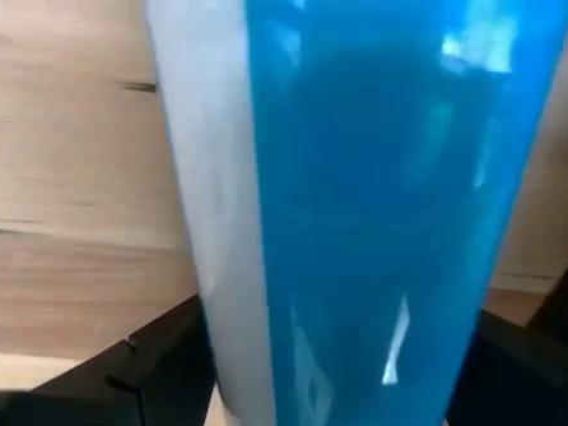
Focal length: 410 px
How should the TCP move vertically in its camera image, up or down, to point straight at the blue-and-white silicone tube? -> up
